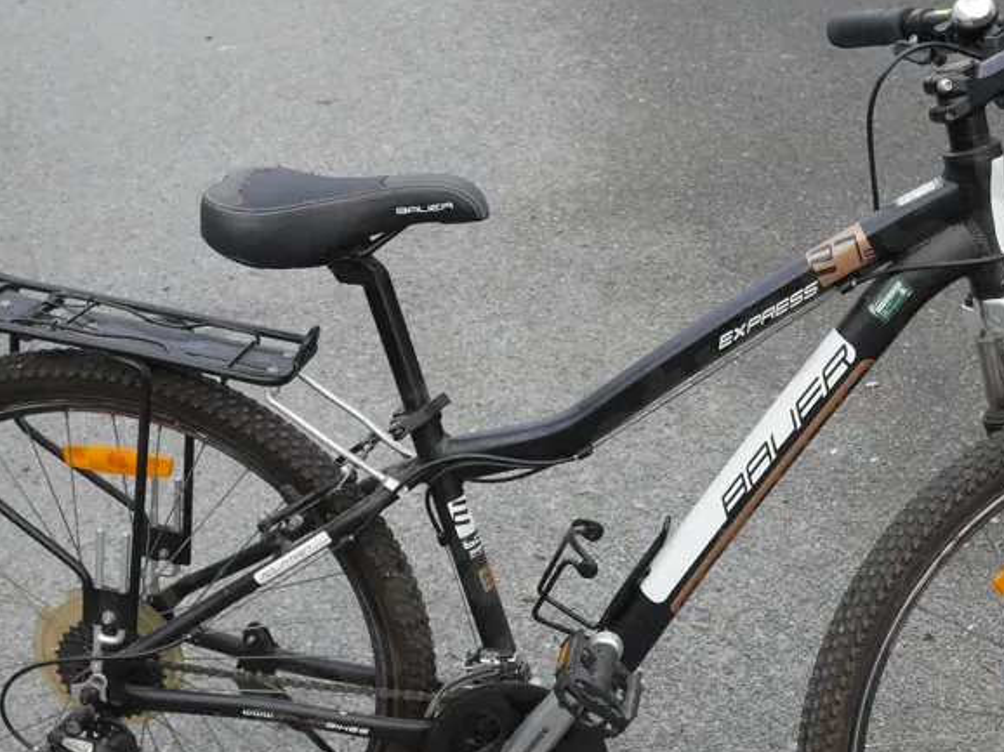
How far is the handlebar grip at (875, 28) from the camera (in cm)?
153.2
